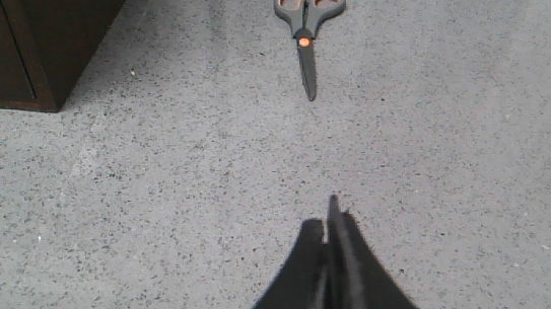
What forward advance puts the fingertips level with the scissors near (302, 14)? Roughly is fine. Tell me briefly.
The approach-axis offset between the TCP and the scissors near (302, 14) is 43 centimeters.

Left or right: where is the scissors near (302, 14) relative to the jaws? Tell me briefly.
With respect to the fingers, the scissors near (302, 14) is located on the left.

